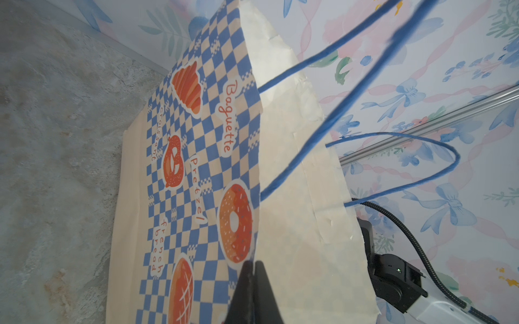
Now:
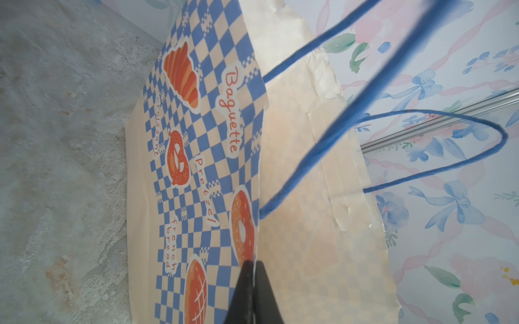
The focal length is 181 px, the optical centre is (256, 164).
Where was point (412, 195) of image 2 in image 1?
[406, 199]
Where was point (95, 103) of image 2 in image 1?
[93, 123]
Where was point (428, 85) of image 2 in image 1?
[412, 93]
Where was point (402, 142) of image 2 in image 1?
[393, 147]
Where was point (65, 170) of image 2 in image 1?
[64, 187]
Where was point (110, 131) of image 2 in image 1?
[107, 148]
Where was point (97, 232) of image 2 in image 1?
[94, 245]
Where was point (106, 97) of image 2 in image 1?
[103, 117]
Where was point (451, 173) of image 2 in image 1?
[442, 176]
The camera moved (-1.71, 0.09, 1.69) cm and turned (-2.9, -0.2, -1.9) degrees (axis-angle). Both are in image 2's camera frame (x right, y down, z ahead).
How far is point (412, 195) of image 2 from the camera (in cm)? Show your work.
Match in image 1: (406, 199)
Lens distortion: small
Without the rotation = (406, 199) rotated by (2.9, 0.2, 1.9) degrees = (405, 195)
Parallax in x = 405 − 412 = -7 px, too small to triangulate
Estimated depth ≈ 77.1 cm
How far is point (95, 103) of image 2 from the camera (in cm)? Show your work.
Match in image 1: (93, 123)
Lens distortion: small
Without the rotation = (93, 123) rotated by (2.9, 0.2, 1.9) degrees = (94, 108)
Parallax in y = 108 − 103 = 5 px, too small to triangulate
Estimated depth ≈ 27.8 cm
